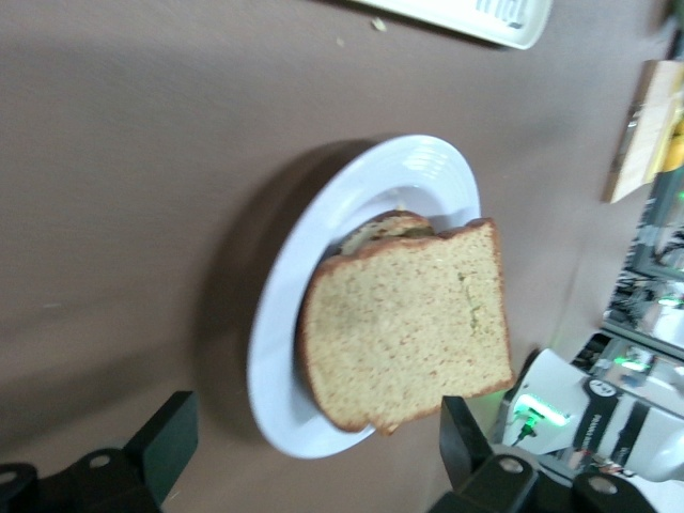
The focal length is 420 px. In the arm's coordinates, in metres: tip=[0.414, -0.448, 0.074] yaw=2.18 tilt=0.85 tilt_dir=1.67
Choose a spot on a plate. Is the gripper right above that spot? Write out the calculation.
Plate: pixel (321, 246)
Spot straight below the gripper: (211, 330)
Error right in the image: about 0.051 m
Error up in the image: about 0.043 m
Image right, in the arm's axes = (cos(yaw), sin(yaw)) = (cos(2.18), sin(2.18)) = (-0.572, 0.820)
Image up, in the arm's axes = (-sin(yaw), cos(yaw)) = (-0.820, -0.572)
Move = error right * image right + error up * image up = 0.051 * (-0.572, 0.820) + 0.043 * (-0.820, -0.572) = (-0.064, 0.017) m
Target = tip + move = (0.414, -0.448) + (-0.064, 0.017) = (0.350, -0.431) m
Distance to move = sqrt((-0.064)^2 + 0.017^2) = 0.066 m
Lined up (within 0.02 m)? 0.066 >= 0.02, so no
